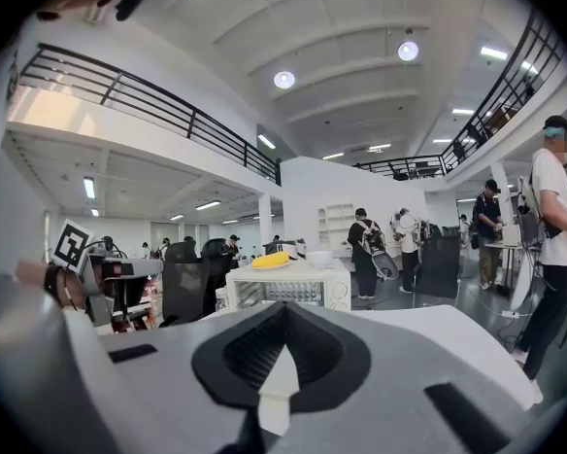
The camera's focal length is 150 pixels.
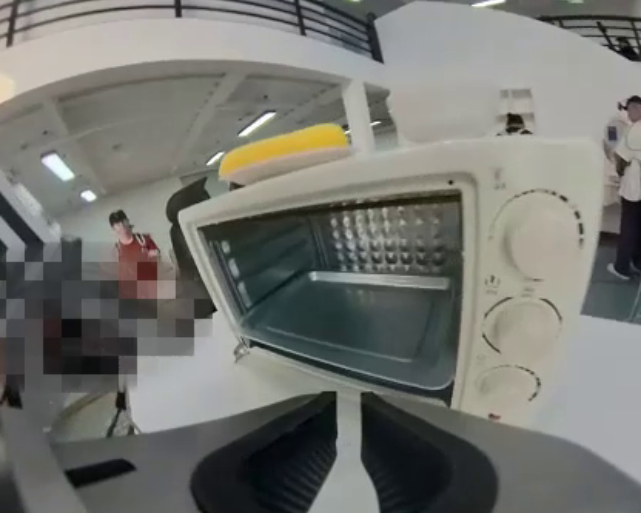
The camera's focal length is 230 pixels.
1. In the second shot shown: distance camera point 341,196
0.5 ft
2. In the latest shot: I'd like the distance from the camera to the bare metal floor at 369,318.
1.0 ft
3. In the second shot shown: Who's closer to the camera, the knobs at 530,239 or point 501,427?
point 501,427
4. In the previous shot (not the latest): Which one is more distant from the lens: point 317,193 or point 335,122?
point 335,122
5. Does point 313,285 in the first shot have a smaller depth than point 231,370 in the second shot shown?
nope
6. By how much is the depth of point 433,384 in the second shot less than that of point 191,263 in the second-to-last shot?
2.8 ft
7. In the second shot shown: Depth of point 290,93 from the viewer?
11.0 ft
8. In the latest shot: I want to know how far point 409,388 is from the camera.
0.7 ft
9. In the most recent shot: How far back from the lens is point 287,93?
11.0 ft
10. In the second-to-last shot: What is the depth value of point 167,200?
12.2 ft
